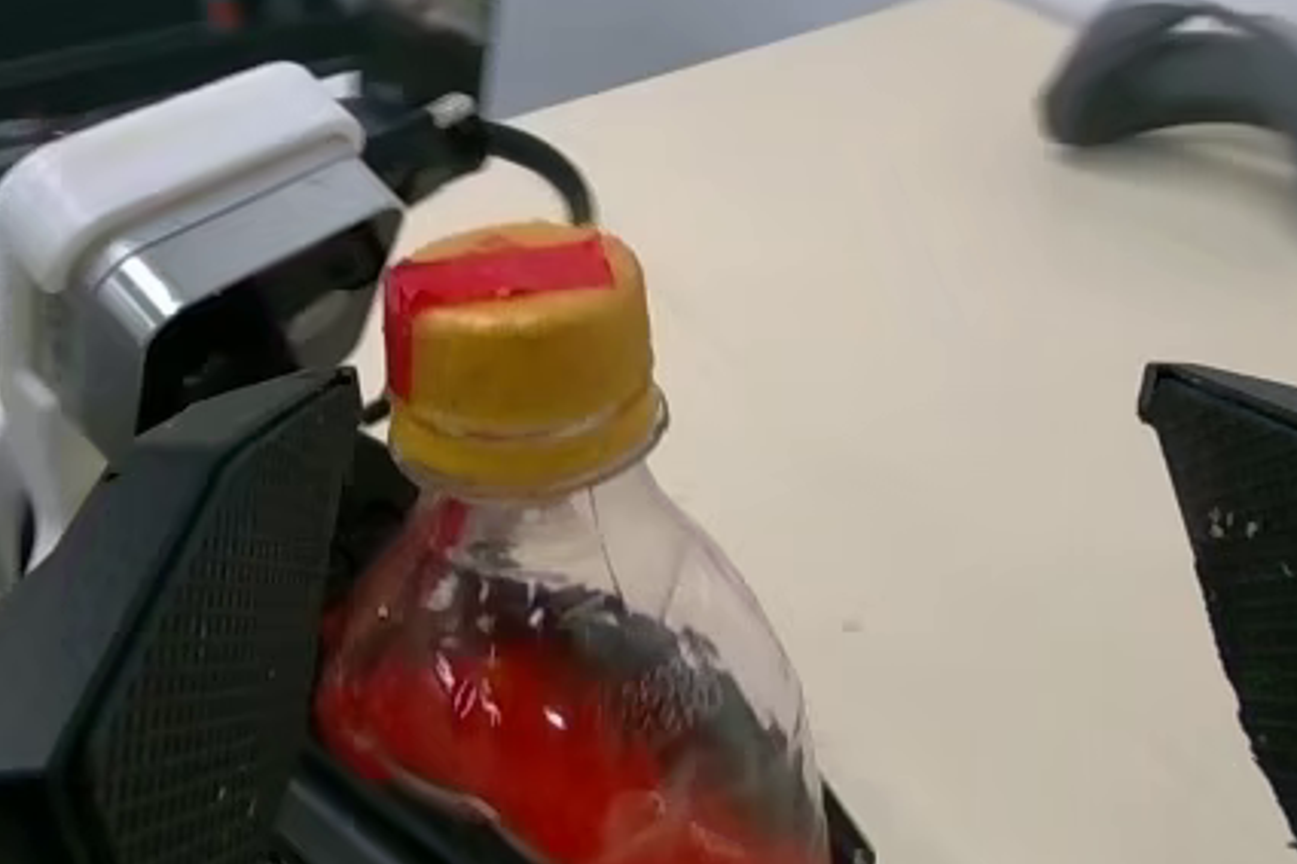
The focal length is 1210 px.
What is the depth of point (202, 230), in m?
0.150
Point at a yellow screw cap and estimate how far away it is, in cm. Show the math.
Pixel: (517, 352)
Edges: (514, 223), (534, 494)
Apparent span = √((534 − 514)² + (494 − 223)²) = 272 px
Physical span ≈ 2.8 cm
Depth = focal length × physical span ÷ apparent span = 1210 × 2.8 ÷ 272 = 12.5 cm
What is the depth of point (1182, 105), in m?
0.618
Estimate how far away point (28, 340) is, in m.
0.160
